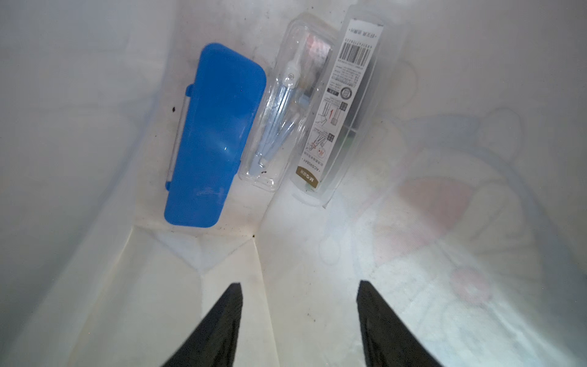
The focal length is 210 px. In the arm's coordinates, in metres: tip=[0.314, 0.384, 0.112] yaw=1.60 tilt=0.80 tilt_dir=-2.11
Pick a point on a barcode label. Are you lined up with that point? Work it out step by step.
Barcode label: at (353, 52)
Going straight down, the gripper lands at: (375, 241)
Gap right in the image ≈ -0.016 m
Gap up in the image ≈ 0.141 m
Image right, in the arm's axes = (cos(yaw), sin(yaw)) = (cos(1.60), sin(1.60)) = (-0.029, 1.000)
Image up, in the arm's axes = (-sin(yaw), cos(yaw)) = (-1.000, -0.029)
Move = gap right * image right + gap up * image up = -0.016 * (-0.029, 1.000) + 0.141 * (-1.000, -0.029) = (-0.141, -0.020) m
New position = tip + move = (0.314, 0.384) + (-0.141, -0.020) = (0.173, 0.364) m
Length of the move = sqrt((-0.141)^2 + (-0.020)^2) = 0.142 m
Lined up (within 0.02 m)? 0.142 >= 0.02, so no
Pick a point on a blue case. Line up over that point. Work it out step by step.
Blue case: at (227, 89)
Going straight down, the gripper lands at: (375, 241)
Gap right in the image ≈ -0.111 m
Gap up in the image ≈ 0.121 m
Image right, in the arm's axes = (cos(yaw), sin(yaw)) = (cos(1.60), sin(1.60)) = (-0.029, 1.000)
Image up, in the arm's axes = (-sin(yaw), cos(yaw)) = (-1.000, -0.029)
Move = gap right * image right + gap up * image up = -0.111 * (-0.029, 1.000) + 0.121 * (-1.000, -0.029) = (-0.118, -0.115) m
New position = tip + move = (0.314, 0.384) + (-0.118, -0.115) = (0.196, 0.269) m
Length of the move = sqrt((-0.118)^2 + (-0.115)^2) = 0.165 m
Lined up before moving (within 0.02 m)? 0.165 >= 0.02, so no
